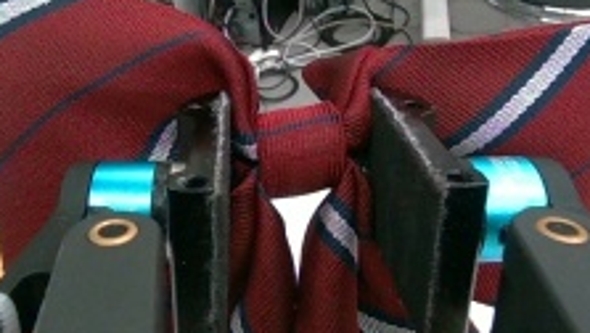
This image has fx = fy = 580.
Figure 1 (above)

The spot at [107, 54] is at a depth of 93 millimeters.
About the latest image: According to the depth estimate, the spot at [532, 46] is 92 millimeters from the camera.
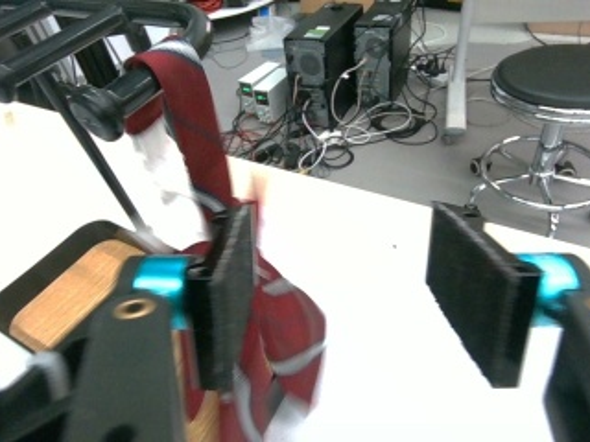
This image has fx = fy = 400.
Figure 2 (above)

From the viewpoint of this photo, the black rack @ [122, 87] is 95 millimeters away.
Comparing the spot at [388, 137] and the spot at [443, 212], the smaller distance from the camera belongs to the spot at [443, 212].
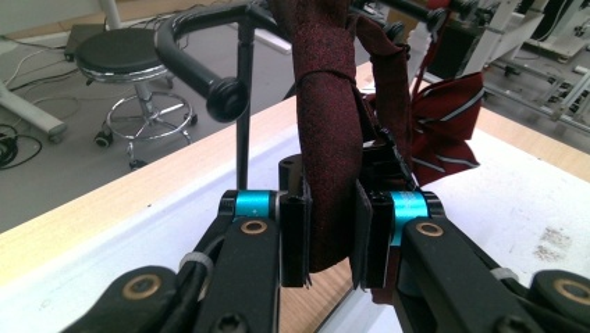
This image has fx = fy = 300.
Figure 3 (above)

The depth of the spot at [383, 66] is 133 millimeters.
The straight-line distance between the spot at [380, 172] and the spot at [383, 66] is 59 millimeters.
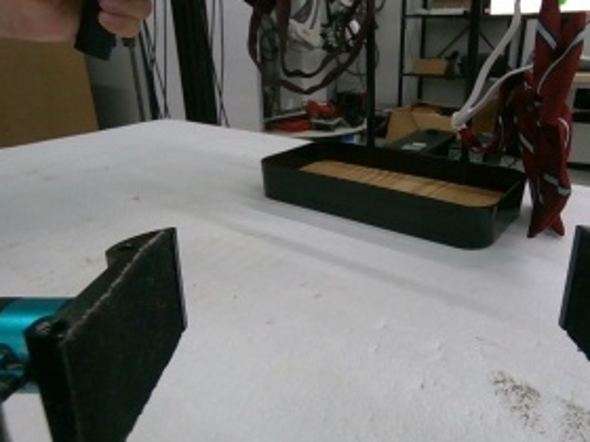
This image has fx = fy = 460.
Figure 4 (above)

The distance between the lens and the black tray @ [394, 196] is 308 millimeters.
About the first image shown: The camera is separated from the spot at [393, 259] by 91 millimeters.
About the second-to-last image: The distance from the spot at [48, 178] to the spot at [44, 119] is 286 millimeters.
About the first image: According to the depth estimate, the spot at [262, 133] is 99 millimeters from the camera.
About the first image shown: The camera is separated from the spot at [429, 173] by 76 millimeters.
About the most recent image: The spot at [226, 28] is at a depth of 2344 millimeters.
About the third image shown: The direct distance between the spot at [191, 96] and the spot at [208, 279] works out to 1615 millimeters.
